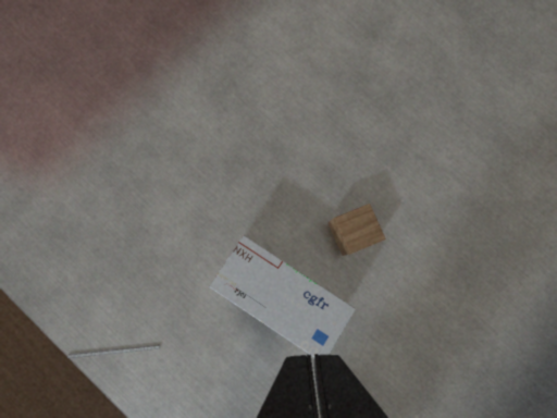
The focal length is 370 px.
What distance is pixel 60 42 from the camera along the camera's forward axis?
393 mm

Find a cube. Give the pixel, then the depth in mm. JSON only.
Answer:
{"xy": [356, 230], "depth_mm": 337}

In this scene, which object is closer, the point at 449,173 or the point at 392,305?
the point at 392,305

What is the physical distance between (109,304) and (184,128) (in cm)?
18.7

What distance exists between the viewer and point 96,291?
35.3 cm

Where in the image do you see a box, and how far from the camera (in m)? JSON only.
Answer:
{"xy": [282, 297], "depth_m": 0.304}

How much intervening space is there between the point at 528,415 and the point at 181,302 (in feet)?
1.14

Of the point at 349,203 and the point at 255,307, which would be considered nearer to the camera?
the point at 255,307

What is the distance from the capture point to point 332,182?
0.38 meters

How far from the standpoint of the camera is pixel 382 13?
0.42m

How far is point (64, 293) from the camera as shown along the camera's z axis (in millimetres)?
351

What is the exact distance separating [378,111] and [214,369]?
308 millimetres

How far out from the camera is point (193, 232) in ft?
1.20

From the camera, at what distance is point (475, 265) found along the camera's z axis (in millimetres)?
373

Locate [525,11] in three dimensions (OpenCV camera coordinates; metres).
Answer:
(0.284, -0.227, 0.425)

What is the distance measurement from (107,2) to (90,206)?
22.5 centimetres

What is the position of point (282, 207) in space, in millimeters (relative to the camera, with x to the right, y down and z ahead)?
(4, -2, 374)

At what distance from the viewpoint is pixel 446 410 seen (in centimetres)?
34.9

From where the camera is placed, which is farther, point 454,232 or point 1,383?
point 1,383
